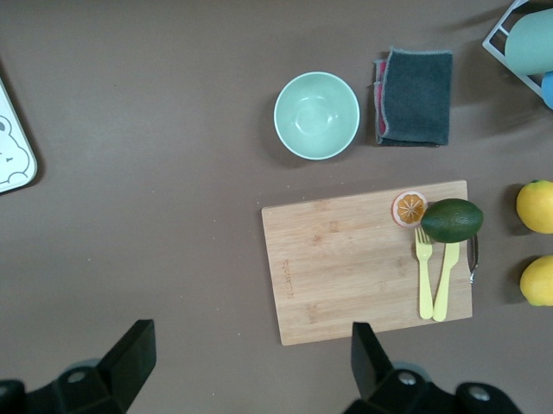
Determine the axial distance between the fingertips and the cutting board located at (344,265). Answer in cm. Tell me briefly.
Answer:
Around 37.2 centimeters forward.
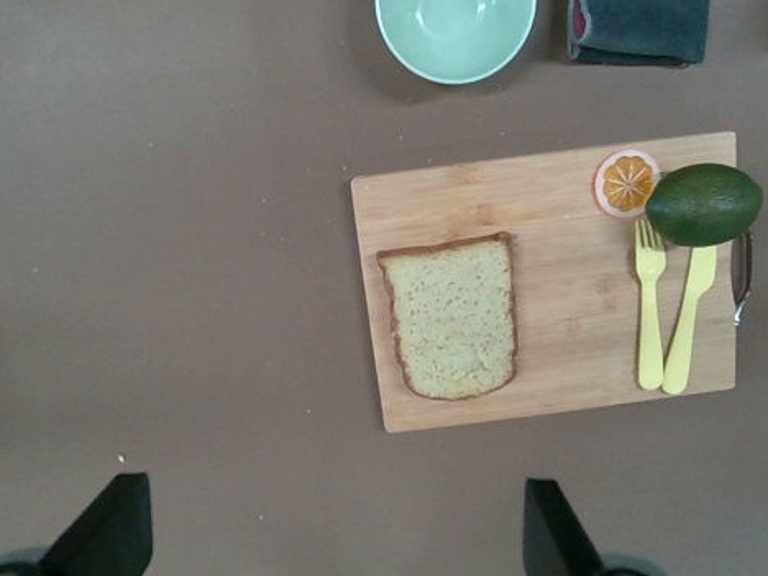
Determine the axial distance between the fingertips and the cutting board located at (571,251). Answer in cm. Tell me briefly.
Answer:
Around 39.5 centimeters forward.
